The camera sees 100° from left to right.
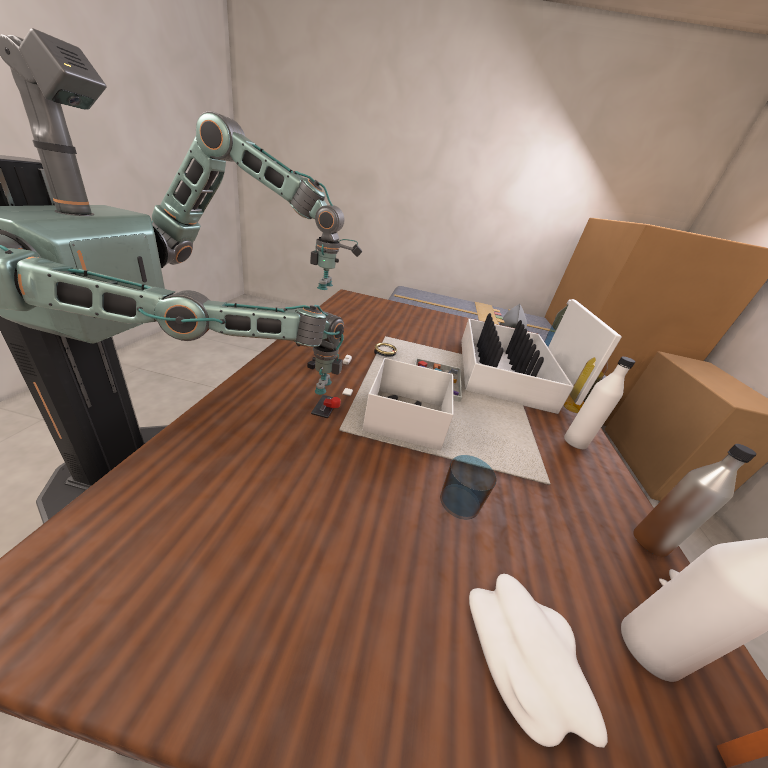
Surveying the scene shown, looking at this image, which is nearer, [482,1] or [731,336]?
[731,336]

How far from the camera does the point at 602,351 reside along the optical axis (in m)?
1.053

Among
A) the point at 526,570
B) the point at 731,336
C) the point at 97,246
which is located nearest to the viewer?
the point at 526,570

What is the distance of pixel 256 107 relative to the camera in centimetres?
282.2

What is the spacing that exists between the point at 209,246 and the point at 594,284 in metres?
3.286

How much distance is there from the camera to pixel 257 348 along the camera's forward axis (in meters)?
2.684

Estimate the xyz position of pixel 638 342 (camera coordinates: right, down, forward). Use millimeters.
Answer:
(1771, -289, 2214)

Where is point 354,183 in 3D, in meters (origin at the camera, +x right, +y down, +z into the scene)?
(-0.276, -1.873, 2.972)

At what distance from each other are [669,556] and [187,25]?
3.858 m

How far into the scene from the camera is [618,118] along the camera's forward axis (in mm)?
2438

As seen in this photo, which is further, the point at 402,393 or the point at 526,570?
the point at 402,393

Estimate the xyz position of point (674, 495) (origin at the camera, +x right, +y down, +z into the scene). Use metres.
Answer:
(0.596, 0.229, 0.653)

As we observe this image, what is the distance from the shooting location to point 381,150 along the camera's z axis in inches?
110.62

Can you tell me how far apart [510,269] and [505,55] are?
1.555m

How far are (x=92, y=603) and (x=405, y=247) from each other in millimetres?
3243

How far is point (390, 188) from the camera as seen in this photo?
9.642 feet

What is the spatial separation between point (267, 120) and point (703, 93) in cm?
340.7

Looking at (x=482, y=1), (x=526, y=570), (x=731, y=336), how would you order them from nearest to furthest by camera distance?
(x=526, y=570), (x=731, y=336), (x=482, y=1)

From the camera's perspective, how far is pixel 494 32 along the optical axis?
7.663 ft

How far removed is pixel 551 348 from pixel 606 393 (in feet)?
2.030

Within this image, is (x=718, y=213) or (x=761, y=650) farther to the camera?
(x=718, y=213)

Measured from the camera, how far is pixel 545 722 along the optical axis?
412mm

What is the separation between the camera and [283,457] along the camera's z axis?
754 millimetres
